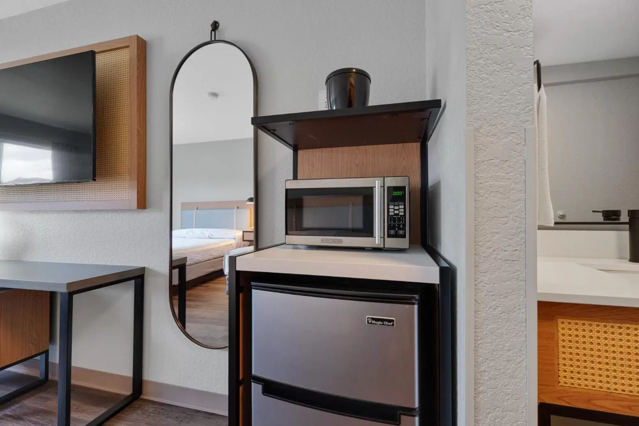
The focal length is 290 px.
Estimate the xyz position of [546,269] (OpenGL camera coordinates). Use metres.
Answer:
(0.89, -0.22, -1.12)

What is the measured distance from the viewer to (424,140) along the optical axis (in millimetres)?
1331

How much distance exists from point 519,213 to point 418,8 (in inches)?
50.4

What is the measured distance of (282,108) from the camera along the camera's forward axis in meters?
1.55

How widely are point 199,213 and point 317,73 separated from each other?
3.40ft

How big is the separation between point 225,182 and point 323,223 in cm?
75

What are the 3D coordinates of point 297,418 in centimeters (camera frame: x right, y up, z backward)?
(-7, -63, -88)

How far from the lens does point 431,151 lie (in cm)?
124

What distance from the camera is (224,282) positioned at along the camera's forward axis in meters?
1.57

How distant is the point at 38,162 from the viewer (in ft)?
5.95

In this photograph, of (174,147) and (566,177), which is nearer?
(566,177)

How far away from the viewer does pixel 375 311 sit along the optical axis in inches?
31.7

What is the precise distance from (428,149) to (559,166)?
2.28 ft

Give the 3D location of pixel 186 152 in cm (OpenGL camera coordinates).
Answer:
(-79, 36, -169)

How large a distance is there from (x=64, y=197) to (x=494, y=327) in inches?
96.4

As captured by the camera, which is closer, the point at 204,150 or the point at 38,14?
the point at 204,150

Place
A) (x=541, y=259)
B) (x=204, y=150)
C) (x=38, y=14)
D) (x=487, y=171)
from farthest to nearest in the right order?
(x=38, y=14)
(x=204, y=150)
(x=541, y=259)
(x=487, y=171)

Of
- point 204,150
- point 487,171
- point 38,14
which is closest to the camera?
point 487,171

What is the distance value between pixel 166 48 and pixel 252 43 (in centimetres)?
58

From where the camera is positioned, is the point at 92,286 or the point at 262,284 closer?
the point at 262,284

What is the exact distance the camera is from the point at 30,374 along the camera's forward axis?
2.02 m

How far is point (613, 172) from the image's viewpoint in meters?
1.35

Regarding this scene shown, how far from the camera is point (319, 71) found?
150 cm
